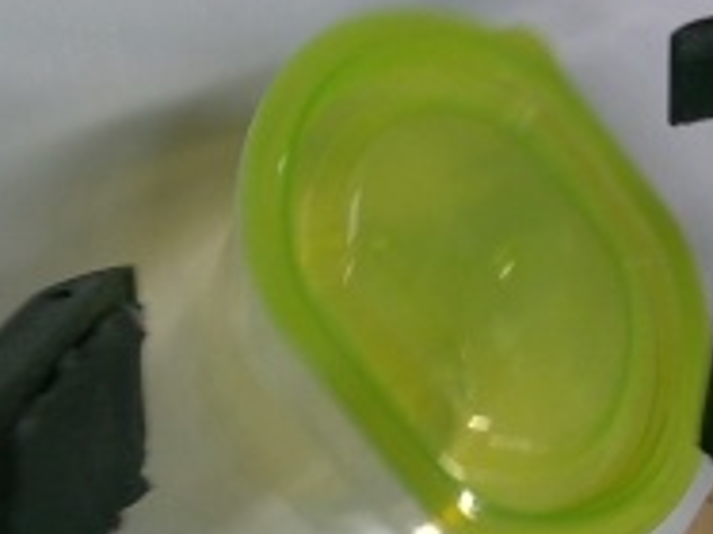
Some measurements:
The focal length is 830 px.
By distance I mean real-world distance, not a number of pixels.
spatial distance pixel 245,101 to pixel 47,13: 0.051 m
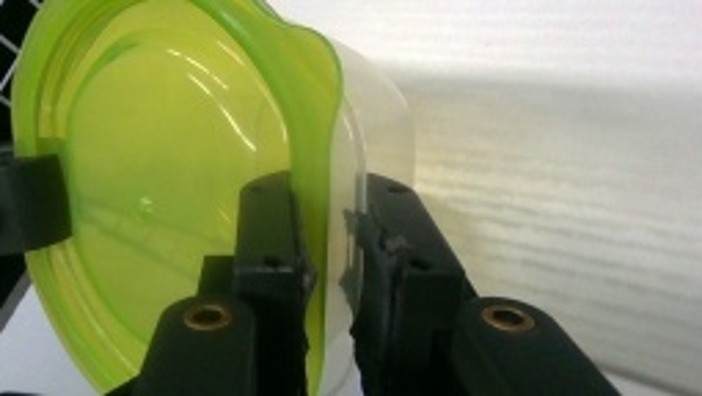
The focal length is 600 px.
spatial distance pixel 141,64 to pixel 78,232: 0.062 m
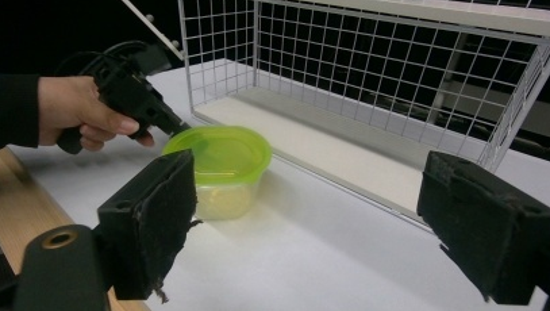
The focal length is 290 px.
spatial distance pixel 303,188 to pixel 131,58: 0.234 m
